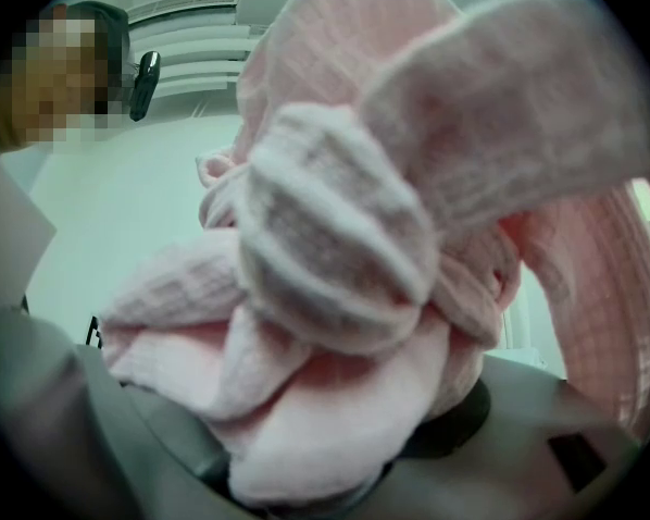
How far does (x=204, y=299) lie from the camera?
0.197 feet

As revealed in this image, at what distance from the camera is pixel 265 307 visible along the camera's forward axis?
5.9 cm

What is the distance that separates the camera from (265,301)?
5.9 cm

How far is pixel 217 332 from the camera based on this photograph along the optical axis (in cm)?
6.7

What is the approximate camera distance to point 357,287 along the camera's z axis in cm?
6.0

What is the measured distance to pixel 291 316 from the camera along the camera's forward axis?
0.060 metres

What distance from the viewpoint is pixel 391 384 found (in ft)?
0.199

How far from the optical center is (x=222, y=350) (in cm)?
6.2
